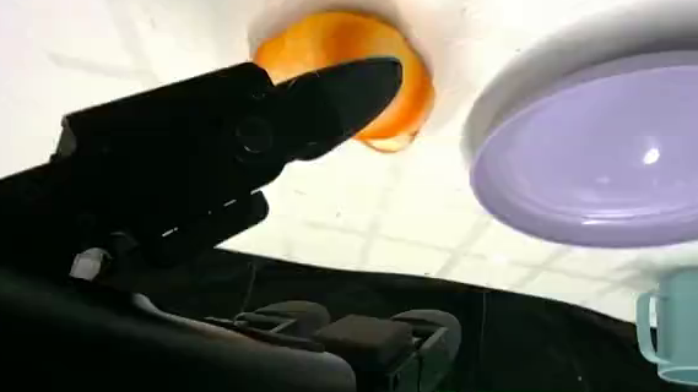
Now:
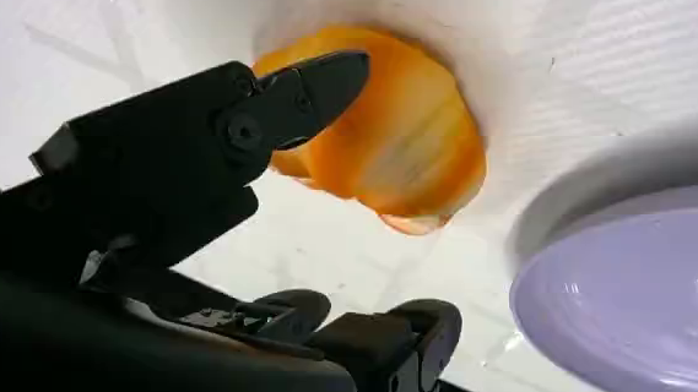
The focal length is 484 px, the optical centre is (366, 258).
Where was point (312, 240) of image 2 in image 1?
[309, 180]
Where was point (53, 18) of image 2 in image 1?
[76, 44]
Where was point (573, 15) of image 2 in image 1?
out of view
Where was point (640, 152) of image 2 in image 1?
[535, 58]
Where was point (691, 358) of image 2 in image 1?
[609, 201]
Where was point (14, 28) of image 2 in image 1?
[39, 58]
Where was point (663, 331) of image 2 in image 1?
[585, 185]
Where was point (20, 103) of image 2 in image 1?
[39, 119]
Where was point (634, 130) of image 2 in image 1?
[527, 44]
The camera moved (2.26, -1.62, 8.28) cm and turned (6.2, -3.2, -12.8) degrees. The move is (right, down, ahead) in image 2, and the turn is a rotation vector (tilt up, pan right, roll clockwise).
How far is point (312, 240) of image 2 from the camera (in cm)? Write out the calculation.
Same point in image 1: (309, 180)
Lens distortion: small
With the camera's turn undone = (309, 180) rotated by (-6.2, 3.2, 12.8) degrees = (349, 225)
Shift in x = 349 − 312 = 37 px
Pixels from centre = 349 − 366 = -17 px
Depth = (focal length × move right − pixels from centre × move ahead) / shift = (484 × 2.26 − (-17) × 8.28) / 37 = (1093.84 − (-140.76)) / 37 = 1234.6 / 37 = 33.4 cm
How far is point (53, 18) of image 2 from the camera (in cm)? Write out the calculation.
Same point in image 1: (76, 44)
Lens distortion: small
With the camera's turn undone = (76, 44) rotated by (-6.2, 3.2, 12.8) degrees = (168, 58)
Shift in x = 168 − 53 = 115 px
Pixels from centre = 168 − 366 = -198 px
Depth = (focal length × move right − pixels from centre × move ahead) / shift = (484 × 2.26 − (-198) × 8.28) / 115 = (1093.84 − (-1639.44)) / 115 = 2733.28 / 115 = 23.8 cm
